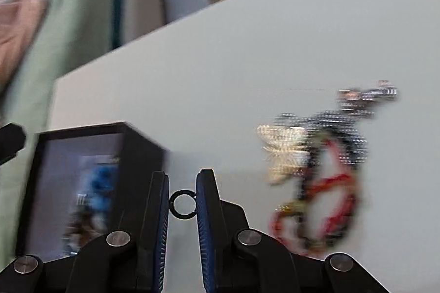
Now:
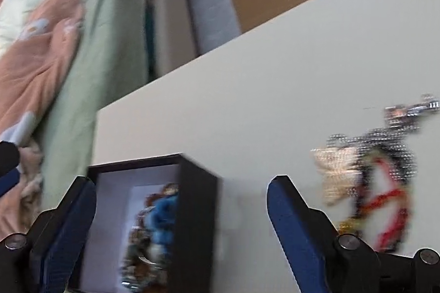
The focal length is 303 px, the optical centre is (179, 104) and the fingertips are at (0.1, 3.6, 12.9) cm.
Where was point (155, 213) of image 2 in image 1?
[94, 179]
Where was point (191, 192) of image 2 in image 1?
[131, 162]
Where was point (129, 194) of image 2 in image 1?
[74, 162]
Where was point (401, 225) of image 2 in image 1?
[348, 211]
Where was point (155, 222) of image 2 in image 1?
[94, 188]
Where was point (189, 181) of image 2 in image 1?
[130, 151]
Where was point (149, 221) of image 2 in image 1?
[88, 187]
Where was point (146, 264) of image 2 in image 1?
[89, 232]
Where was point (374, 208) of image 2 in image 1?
[321, 192]
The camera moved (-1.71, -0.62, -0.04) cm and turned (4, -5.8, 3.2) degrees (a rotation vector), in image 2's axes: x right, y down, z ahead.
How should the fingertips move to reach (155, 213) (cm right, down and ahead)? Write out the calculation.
Match in image 1: (94, 179)
Lens distortion: too large to triangulate
Depth by eye ≈ 19.6 cm
Right of the camera ≈ -1.6 cm
Down from the camera ≈ 7.4 cm
From the fingertips = (right, down, depth) - fingertips = (-1.6, 7.4, 19.6) - (0.1, 3.6, 12.9) = (-1.7, 3.8, 6.7) cm
Is that point where the fingertips would close? no
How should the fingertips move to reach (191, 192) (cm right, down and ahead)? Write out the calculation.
Match in image 1: (131, 162)
Lens distortion: small
Without the rotation = (131, 162) rotated by (-4, 5.8, -3.2) degrees = (165, 185)
Disparity in x = 165 - 191 = -26 px
Pixels from centre = 165 - 179 = -14 px
Depth = (focal length × move right - pixels from centre × move ahead) / disparity = (303 × (-1.71) - (-14) × (-0.04)) / (-26) = (-518.13 - 0.56) / (-26) = -518.69 / (-26) = 19.9 cm
Right of the camera ≈ 0.8 cm
Down from the camera ≈ 6.1 cm
From the fingertips = (right, down, depth) - fingertips = (0.8, 6.1, 19.9) - (0.1, 3.6, 12.9) = (0.7, 2.5, 7.0) cm
Is that point where the fingertips would close? no
